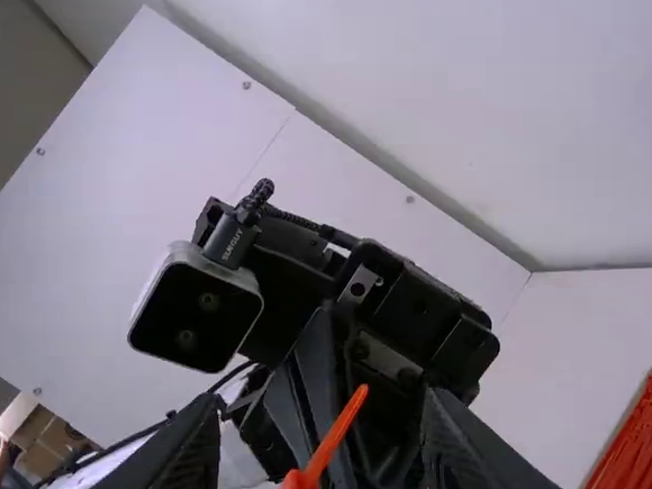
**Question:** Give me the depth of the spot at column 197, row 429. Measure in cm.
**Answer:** Its depth is about 7.6 cm.

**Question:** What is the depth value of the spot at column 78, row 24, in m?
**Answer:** I'd say 1.603 m.

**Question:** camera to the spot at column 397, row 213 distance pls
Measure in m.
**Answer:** Approximately 0.924 m.

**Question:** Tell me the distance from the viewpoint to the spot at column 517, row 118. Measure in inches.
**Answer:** It's 22.6 in away.

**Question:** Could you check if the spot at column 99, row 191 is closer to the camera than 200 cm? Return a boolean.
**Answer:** true

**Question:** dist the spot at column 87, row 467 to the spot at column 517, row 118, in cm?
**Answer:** Estimated: 59.7 cm.

